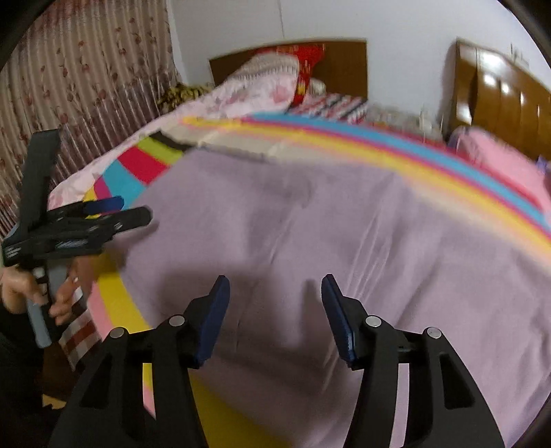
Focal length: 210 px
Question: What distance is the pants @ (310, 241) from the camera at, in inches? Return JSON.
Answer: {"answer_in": 7.5}

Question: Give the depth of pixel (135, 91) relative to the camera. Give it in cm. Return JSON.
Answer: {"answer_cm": 138.1}

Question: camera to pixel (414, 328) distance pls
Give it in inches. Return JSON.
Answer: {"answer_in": 4.7}

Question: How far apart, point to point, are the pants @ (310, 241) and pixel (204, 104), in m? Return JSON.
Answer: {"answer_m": 1.472}

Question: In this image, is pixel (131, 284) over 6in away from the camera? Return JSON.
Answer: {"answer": true}

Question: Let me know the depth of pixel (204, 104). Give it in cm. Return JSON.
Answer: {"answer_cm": 124.2}

